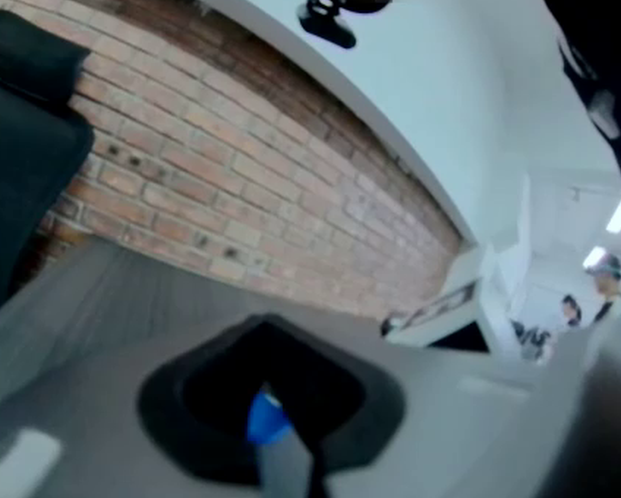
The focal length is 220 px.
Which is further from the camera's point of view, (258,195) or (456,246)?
(456,246)

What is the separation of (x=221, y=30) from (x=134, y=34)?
0.229 meters

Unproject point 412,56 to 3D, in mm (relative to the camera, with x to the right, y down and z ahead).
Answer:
(399, -643, 592)

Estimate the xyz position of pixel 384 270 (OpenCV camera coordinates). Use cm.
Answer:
(32.7, 9.8, 100.4)

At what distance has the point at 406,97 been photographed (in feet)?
2.022

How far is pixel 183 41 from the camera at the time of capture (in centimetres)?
33.1

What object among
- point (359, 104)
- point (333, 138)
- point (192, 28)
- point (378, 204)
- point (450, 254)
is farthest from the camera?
point (450, 254)

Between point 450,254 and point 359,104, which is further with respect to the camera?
point 450,254

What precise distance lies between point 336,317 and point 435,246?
2.602 feet

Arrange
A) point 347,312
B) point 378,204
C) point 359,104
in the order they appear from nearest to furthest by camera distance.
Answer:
point 359,104, point 378,204, point 347,312

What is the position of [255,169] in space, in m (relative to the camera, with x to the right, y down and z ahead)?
(-0.142, -0.211, 0.547)

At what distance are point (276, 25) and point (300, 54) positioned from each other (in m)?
0.101

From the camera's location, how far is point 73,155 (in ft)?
0.796

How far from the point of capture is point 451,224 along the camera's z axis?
51.35 inches

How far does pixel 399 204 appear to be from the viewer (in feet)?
3.062

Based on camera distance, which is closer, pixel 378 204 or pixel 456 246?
pixel 378 204

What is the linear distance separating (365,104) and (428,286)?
3.755ft

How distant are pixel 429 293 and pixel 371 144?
1058 millimetres

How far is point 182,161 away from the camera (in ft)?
1.436

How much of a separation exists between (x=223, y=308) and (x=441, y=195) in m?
0.998

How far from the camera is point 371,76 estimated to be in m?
0.516

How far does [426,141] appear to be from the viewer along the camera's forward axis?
28.69 inches

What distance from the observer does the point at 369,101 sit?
543 millimetres
